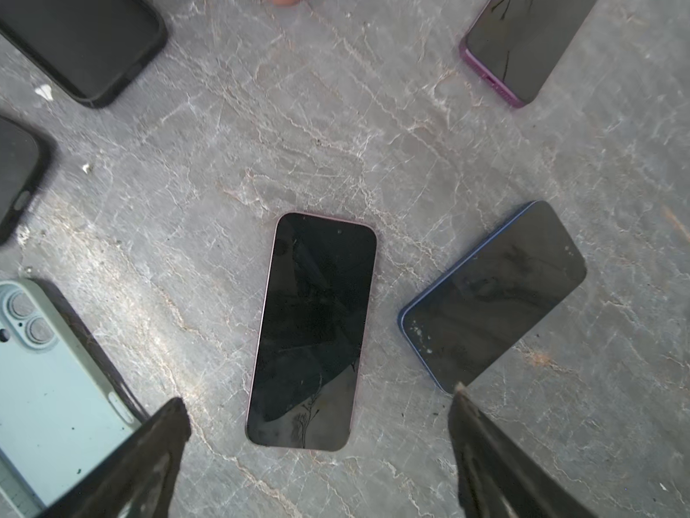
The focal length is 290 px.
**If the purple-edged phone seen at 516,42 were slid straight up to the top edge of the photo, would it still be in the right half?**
yes

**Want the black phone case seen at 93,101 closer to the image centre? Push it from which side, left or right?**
left

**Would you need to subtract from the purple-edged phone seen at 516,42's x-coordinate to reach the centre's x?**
yes

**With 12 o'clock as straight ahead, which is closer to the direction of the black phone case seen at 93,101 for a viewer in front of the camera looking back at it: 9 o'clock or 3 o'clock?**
3 o'clock

